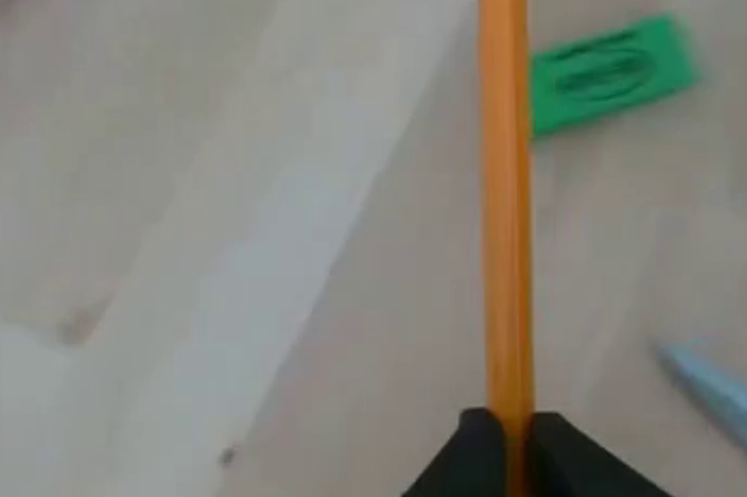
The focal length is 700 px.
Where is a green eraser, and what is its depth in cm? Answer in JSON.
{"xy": [601, 74], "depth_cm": 17.2}
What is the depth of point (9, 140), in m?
0.179
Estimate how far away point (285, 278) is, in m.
0.174
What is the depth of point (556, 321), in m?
0.171
